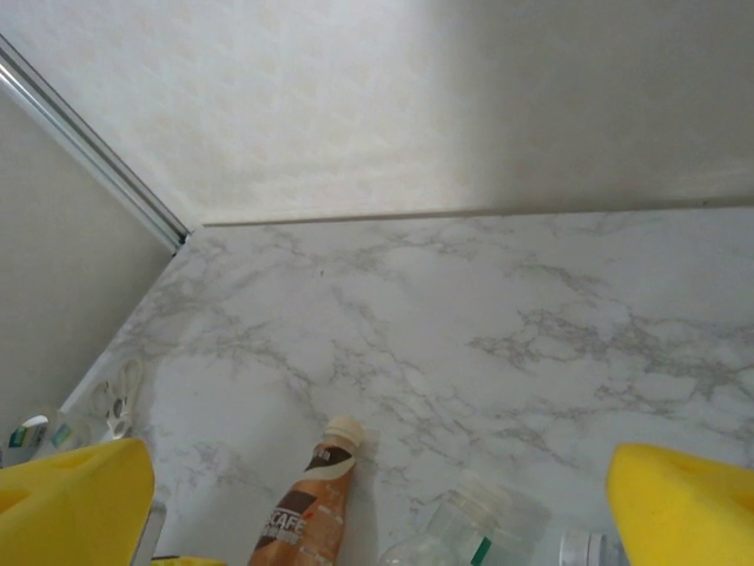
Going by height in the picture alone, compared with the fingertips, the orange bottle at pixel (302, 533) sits lower.
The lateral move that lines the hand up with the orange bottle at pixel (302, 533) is 5.5cm left.
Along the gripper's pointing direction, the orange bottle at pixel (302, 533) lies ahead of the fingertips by 15.4cm.
